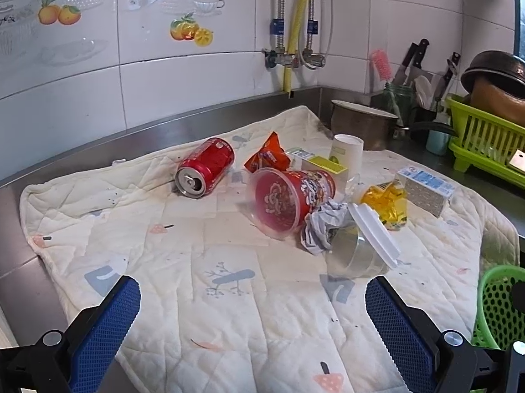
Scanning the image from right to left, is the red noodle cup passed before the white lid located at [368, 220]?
No
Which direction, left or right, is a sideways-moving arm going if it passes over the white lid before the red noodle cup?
Left
